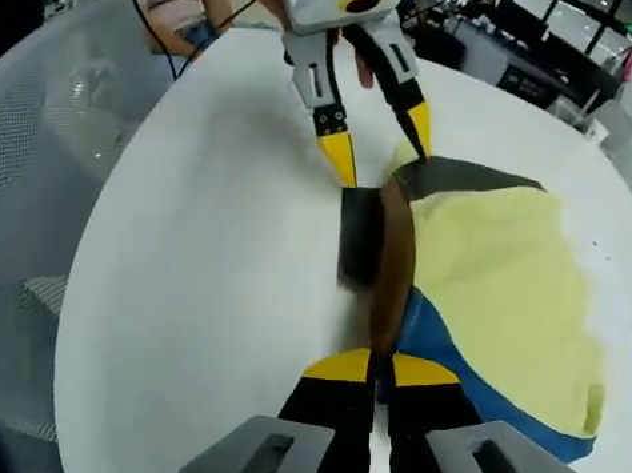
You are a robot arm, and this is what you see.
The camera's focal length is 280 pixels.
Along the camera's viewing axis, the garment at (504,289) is nineteen centimetres out.
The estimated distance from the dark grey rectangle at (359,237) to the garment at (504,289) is thirteen centimetres.
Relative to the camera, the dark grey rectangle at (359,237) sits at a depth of twenty centimetres.
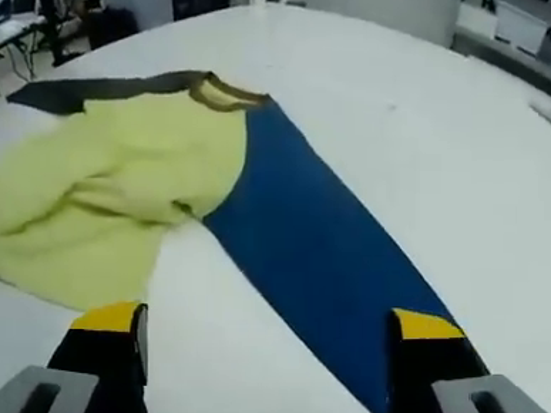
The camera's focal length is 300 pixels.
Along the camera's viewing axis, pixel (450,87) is fifty-two centimetres out.
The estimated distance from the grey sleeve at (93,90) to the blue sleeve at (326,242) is forty-six centimetres.
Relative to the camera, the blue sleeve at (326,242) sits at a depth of twenty-five centimetres.
